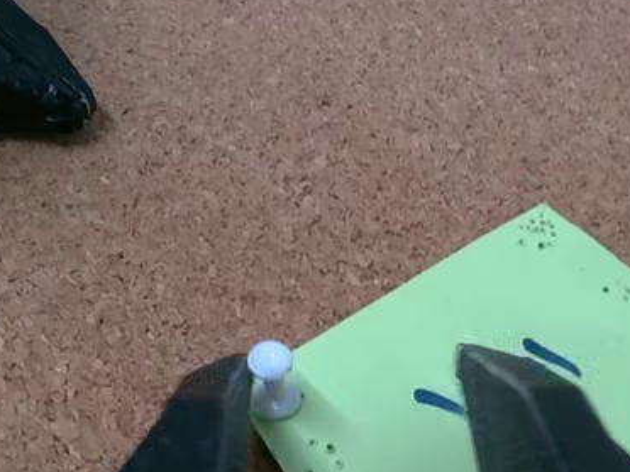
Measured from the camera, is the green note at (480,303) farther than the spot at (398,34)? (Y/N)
N
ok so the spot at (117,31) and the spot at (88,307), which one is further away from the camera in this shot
The more distant is the spot at (117,31).
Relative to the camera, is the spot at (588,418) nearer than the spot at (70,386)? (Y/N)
Y
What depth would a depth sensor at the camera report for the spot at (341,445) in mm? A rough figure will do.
It's 103 mm away.
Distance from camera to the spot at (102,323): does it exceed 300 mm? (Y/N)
N
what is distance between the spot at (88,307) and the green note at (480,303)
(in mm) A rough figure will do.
Just about 71 mm.
